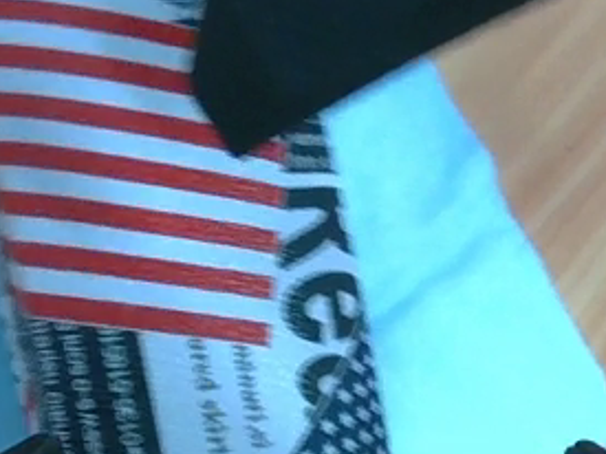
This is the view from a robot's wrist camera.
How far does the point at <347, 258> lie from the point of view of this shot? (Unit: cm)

about 17.3 centimeters

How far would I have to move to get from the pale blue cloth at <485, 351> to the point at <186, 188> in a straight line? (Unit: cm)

about 10.6 centimeters

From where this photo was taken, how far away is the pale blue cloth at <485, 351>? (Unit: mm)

about 231 millimeters

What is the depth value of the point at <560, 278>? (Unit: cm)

about 24.7 centimeters

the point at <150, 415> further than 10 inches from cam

no

